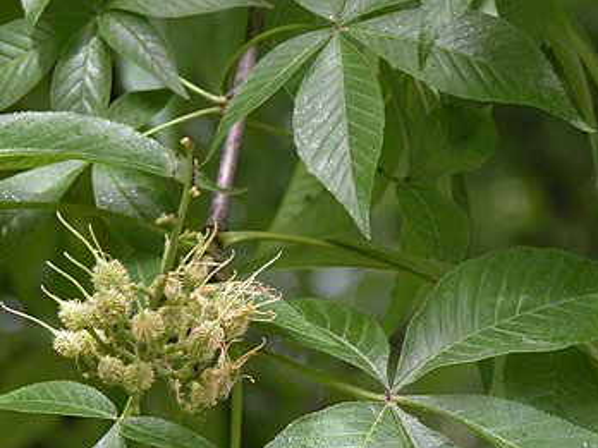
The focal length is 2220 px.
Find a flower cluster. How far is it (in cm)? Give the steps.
Location: (164, 326)
Edges: (54, 332), (272, 316)
Apparent span = √((272 − 54)² + (332 − 316)²) = 219 px
True span ≈ 6.7 cm
Distance from the camera = focal length × true span / apparent span = 2220 × 6.7 / 219 = 67.9 cm
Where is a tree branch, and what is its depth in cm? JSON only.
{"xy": [239, 126], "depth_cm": 80.5}
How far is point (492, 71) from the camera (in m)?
0.73
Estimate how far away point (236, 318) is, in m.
0.68
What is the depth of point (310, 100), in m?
0.73
